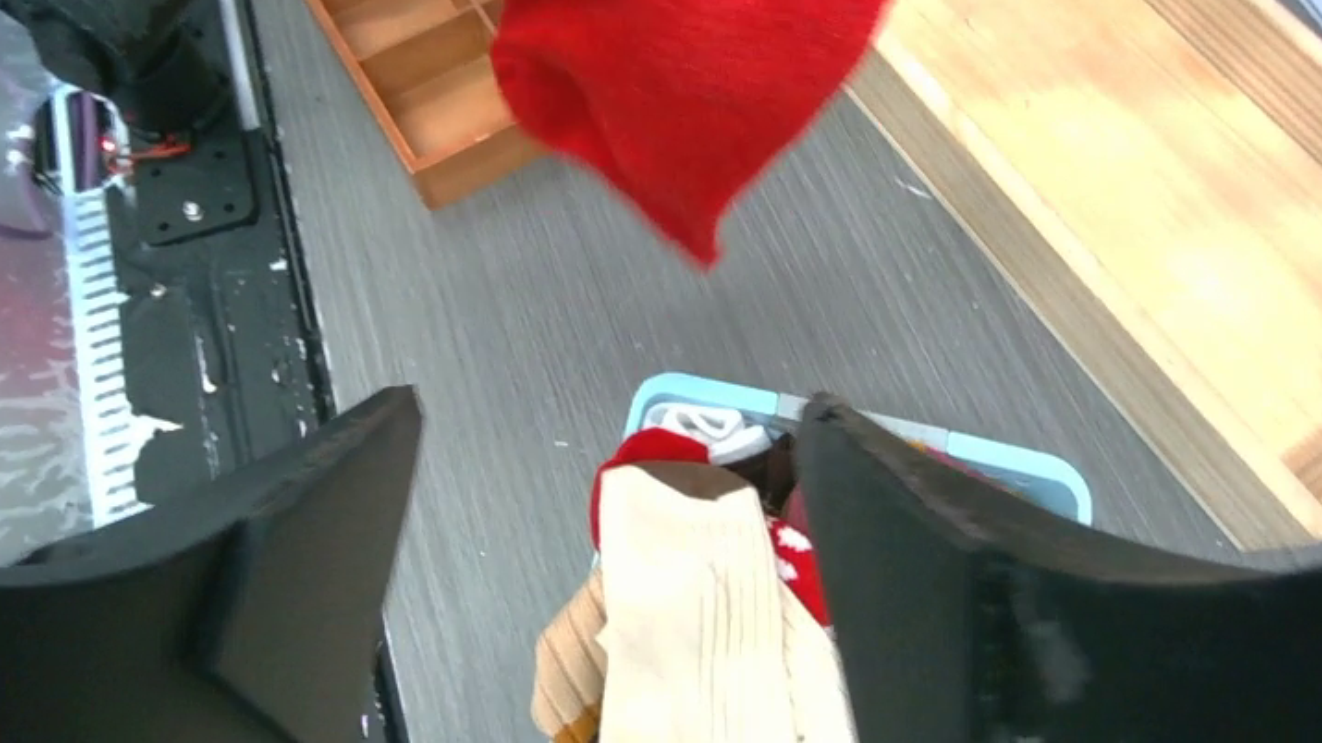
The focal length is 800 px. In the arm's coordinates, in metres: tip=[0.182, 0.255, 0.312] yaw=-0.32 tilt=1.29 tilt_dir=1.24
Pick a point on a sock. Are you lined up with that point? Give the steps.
Sock: at (694, 596)
Spot straight below the gripper: (597, 543)
Offset right in the image ≈ 0.039 m
Offset up in the image ≈ -0.019 m
Image right, in the arm's axes = (cos(yaw), sin(yaw)) = (cos(-0.32), sin(-0.32)) = (0.949, -0.315)
Image up, in the arm's axes = (-sin(yaw), cos(yaw)) = (0.315, 0.949)
Move = offset right * image right + offset up * image up = 0.039 * (0.949, -0.315) + (-0.019) * (0.315, 0.949) = (0.031, -0.030) m
Target = tip + move = (0.182, 0.255) + (0.031, -0.030) = (0.213, 0.225) m
Distance to move = sqrt(0.031^2 + (-0.030)^2) = 0.043 m
Lined up (within 0.02 m)? 0.043 >= 0.02, so no
